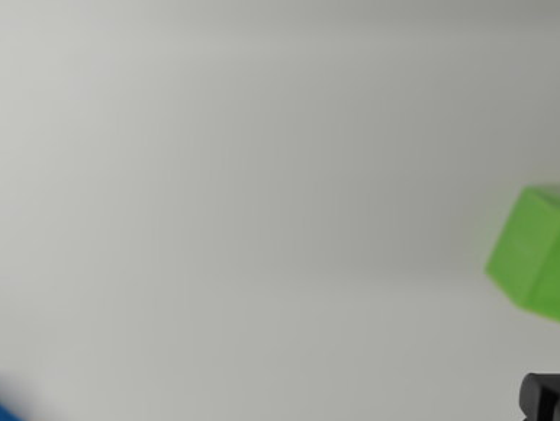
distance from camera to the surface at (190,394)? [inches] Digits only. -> 18.0
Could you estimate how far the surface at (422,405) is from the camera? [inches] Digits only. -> 18.5
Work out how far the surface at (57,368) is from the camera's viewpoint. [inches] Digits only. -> 17.6
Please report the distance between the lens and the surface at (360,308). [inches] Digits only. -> 17.7
